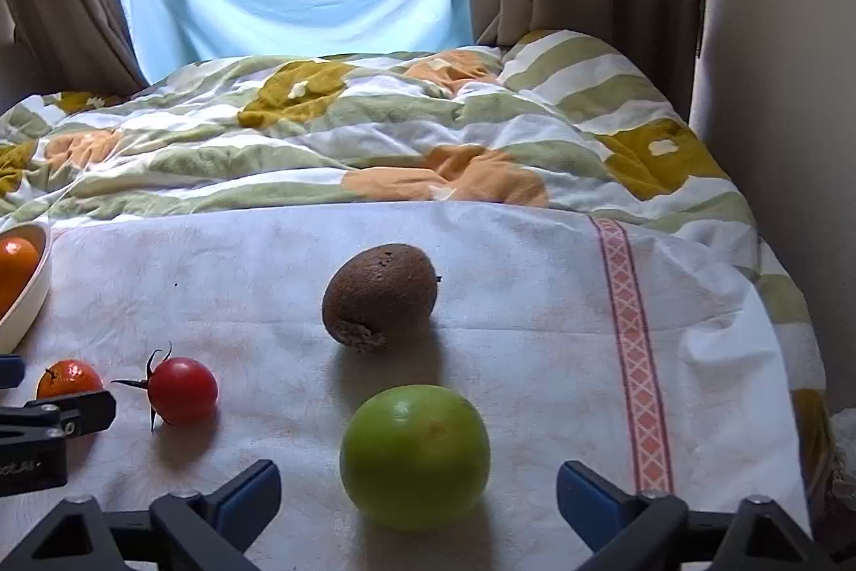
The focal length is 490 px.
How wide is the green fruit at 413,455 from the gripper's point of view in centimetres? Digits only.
5.0
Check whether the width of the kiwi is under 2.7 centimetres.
no
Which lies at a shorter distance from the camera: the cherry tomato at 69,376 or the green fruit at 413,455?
green fruit
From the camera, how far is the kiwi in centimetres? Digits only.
20.5
